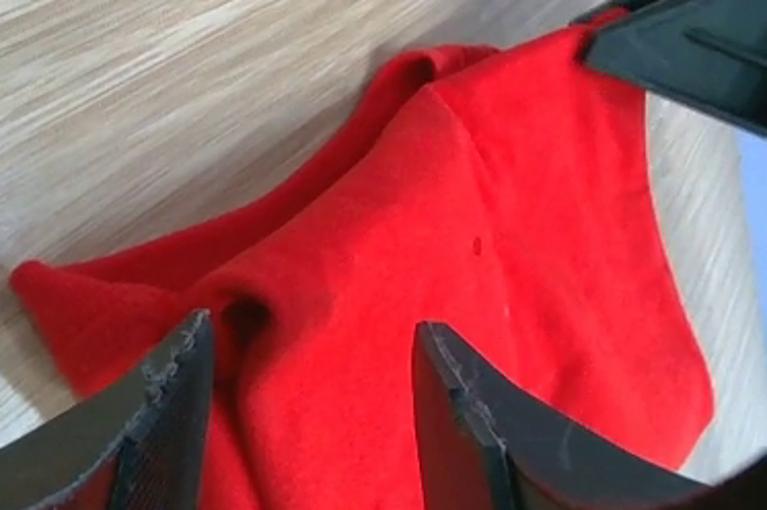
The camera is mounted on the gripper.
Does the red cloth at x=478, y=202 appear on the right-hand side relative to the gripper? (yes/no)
Yes
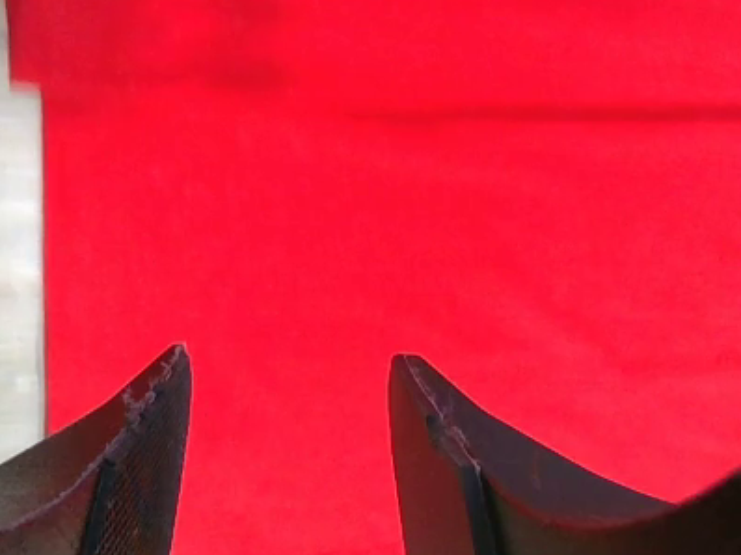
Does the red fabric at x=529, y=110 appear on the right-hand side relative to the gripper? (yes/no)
Yes
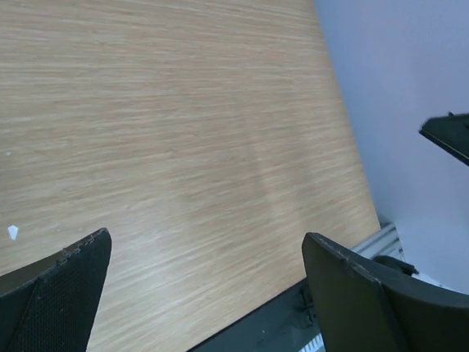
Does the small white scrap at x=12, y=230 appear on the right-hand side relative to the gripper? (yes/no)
No
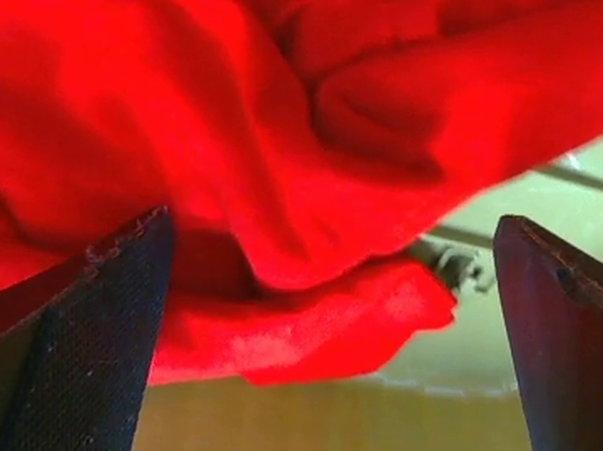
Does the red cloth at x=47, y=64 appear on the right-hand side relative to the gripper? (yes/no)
No
